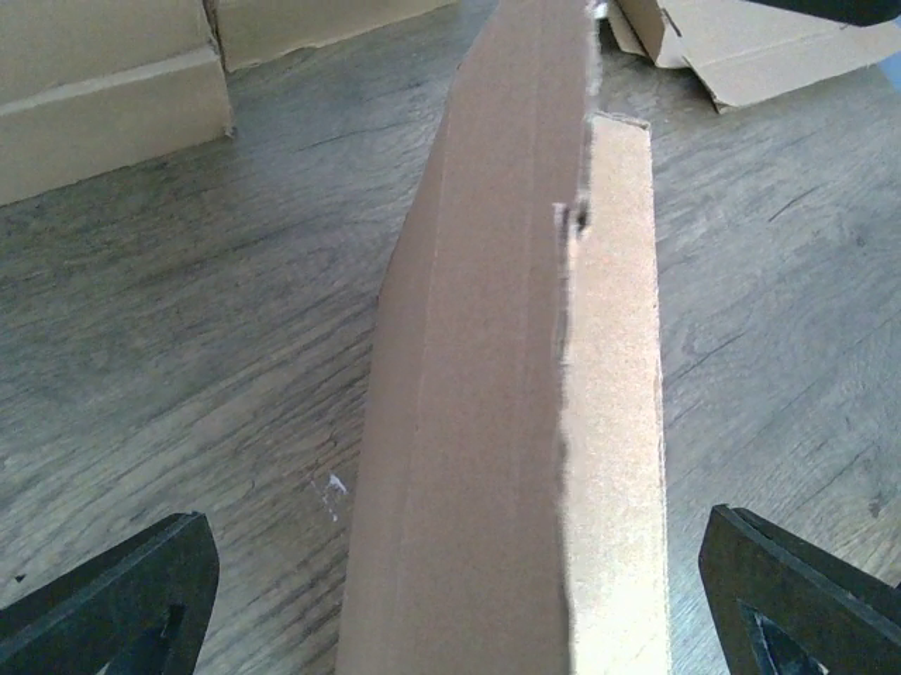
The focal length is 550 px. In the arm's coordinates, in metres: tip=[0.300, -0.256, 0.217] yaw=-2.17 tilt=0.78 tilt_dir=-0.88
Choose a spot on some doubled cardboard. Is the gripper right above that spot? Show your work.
Doubled cardboard: pixel (258, 28)
Where the gripper would land: (358, 526)
Offset right in the image ≈ -0.072 m
Offset up in the image ≈ 0.277 m
Image right, in the arm's axes = (cos(yaw), sin(yaw)) = (cos(-2.17), sin(-2.17)) = (-0.564, -0.826)
Image up, in the arm's axes = (-sin(yaw), cos(yaw)) = (0.826, -0.564)
Move = offset right * image right + offset up * image up = -0.072 * (-0.564, -0.826) + 0.277 * (0.826, -0.564) = (0.269, -0.097) m
New position = tip + move = (0.300, -0.256) + (0.269, -0.097) = (0.569, -0.353) m
Length of the move = sqrt(0.269^2 + (-0.097)^2) = 0.286 m
Lined up (within 0.02 m)? 0.286 >= 0.02, so no
